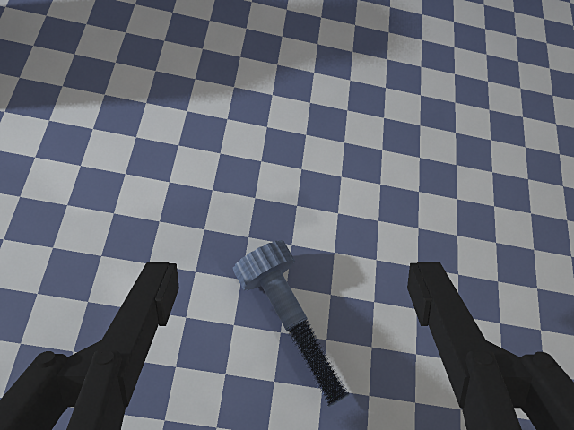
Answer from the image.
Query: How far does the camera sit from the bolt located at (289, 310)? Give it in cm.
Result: 19.9 centimeters
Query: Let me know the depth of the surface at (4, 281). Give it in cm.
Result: 20.1 centimeters
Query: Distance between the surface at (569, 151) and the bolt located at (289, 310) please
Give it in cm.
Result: 18.3 centimeters
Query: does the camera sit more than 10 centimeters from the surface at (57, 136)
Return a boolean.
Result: True
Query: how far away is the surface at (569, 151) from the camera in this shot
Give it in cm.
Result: 27.5 centimeters
